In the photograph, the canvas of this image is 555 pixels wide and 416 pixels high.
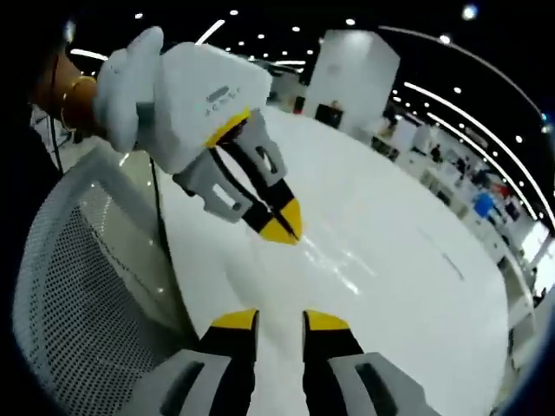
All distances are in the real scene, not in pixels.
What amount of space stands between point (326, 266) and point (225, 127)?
237mm

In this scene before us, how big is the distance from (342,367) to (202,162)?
0.477 feet

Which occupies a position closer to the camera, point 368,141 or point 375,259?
point 375,259

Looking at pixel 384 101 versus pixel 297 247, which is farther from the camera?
pixel 384 101

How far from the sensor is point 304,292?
0.743ft

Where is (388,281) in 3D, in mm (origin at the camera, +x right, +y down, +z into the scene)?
(188, 105, 263)

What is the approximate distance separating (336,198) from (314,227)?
5.56 inches

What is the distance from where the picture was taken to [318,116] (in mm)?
2356

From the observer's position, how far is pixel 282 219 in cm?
17.8

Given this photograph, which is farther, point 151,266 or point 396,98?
point 396,98

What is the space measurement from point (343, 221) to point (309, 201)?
0.278 feet

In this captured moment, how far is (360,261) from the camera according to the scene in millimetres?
286

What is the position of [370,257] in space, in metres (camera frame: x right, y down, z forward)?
(0.167, 0.069, 0.298)

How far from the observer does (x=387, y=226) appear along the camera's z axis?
1.275ft

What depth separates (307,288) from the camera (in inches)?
9.13

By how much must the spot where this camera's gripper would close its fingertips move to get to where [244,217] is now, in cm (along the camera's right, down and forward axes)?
(-4.1, -5.7, 3.2)

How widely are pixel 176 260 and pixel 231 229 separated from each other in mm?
99

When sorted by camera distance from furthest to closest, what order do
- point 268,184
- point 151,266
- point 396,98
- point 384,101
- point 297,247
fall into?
point 396,98, point 384,101, point 297,247, point 151,266, point 268,184

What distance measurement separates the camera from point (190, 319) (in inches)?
6.62

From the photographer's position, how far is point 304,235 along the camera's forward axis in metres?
0.308

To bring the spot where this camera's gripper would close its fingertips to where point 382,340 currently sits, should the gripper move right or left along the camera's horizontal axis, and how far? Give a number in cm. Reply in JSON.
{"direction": "right", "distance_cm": 13.2}

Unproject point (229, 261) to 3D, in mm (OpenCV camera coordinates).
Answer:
(-66, 56, 238)

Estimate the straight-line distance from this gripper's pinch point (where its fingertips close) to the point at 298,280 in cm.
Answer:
11.6

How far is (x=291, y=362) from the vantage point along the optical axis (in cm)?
15.4

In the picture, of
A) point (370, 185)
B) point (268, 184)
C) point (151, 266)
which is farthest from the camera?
point (370, 185)

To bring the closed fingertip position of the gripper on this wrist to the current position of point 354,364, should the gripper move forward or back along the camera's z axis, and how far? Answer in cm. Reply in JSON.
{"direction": "back", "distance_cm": 7.8}

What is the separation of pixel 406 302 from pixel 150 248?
413 millimetres
